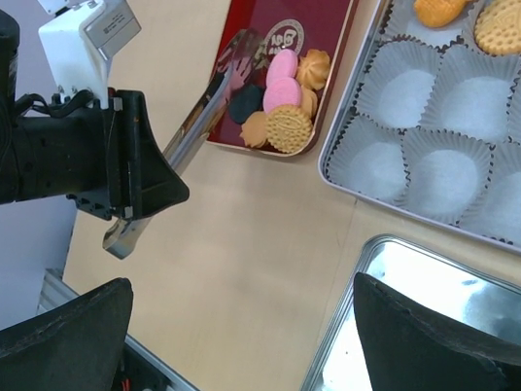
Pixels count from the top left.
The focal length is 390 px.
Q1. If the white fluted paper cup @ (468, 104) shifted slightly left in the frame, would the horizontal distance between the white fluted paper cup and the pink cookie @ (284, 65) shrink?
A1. Yes.

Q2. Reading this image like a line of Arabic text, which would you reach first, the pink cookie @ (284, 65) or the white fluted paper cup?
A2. The white fluted paper cup.

